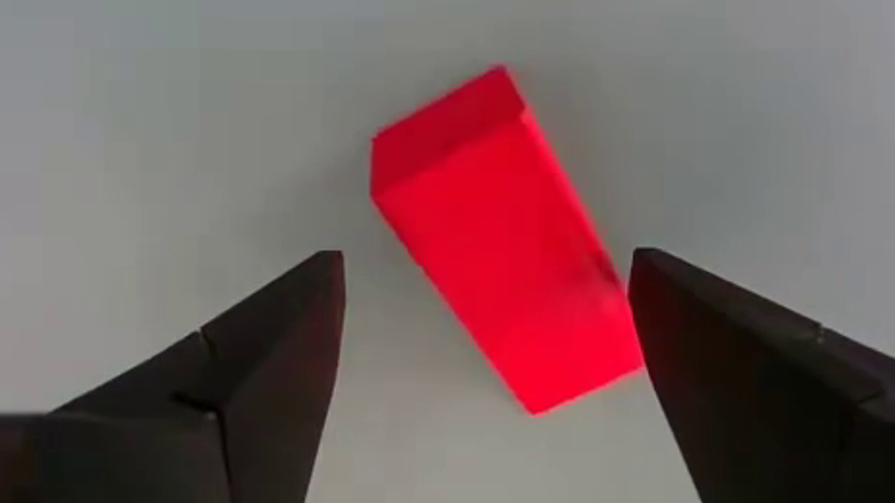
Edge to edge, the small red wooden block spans 2.9 centimetres.
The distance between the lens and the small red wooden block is 10.8 centimetres.
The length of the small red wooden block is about 6.3 centimetres.
